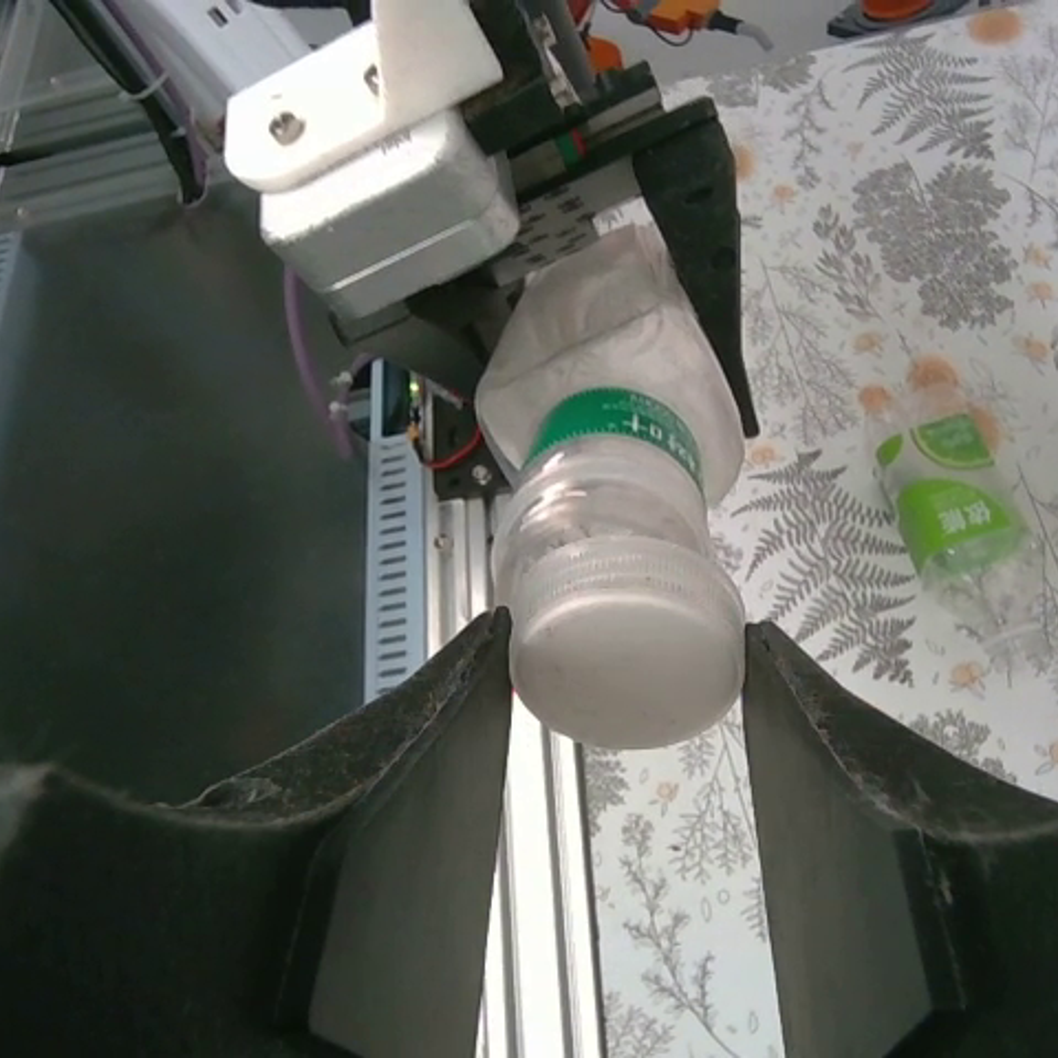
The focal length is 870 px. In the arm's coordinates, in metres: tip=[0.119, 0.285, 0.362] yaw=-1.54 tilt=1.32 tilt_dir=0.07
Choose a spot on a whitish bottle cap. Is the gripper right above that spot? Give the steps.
Whitish bottle cap: pixel (616, 662)
Spot straight below the gripper: (629, 637)
Gap right in the image ≈ 0.000 m
Gap up in the image ≈ -0.006 m
Image right, in the arm's axes = (cos(yaw), sin(yaw)) = (cos(-1.54), sin(-1.54)) = (0.031, -1.000)
Image up, in the arm's axes = (-sin(yaw), cos(yaw)) = (1.000, 0.031)
Move = gap right × image right + gap up × image up = 0.000 × (0.031, -1.000) + (-0.006) × (1.000, 0.031) = (-0.006, 0.000) m
Target = tip + move = (0.119, 0.285) + (-0.006, 0.000) = (0.113, 0.285) m
Distance to move = √((-0.006)² + 0.000²) = 0.006 m
Lined up (within 0.02 m)? 0.006 < 0.02, so yes
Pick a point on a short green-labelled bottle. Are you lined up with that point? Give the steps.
Short green-labelled bottle: pixel (951, 503)
Spot straight below the gripper: (629, 637)
Gap right in the image ≈ 0.123 m
Gap up in the image ≈ 0.164 m
Image right, in the arm's axes = (cos(yaw), sin(yaw)) = (cos(-1.54), sin(-1.54)) = (0.031, -1.000)
Image up, in the arm's axes = (-sin(yaw), cos(yaw)) = (1.000, 0.031)
Move = gap right × image right + gap up × image up = 0.123 × (0.031, -1.000) + 0.164 × (1.000, 0.031) = (0.168, -0.118) m
Target = tip + move = (0.119, 0.285) + (0.168, -0.118) = (0.287, 0.167) m
Distance to move = √(0.168² + (-0.118)²) = 0.205 m
Lined up (within 0.02 m)? 0.205 ≥ 0.02, so no
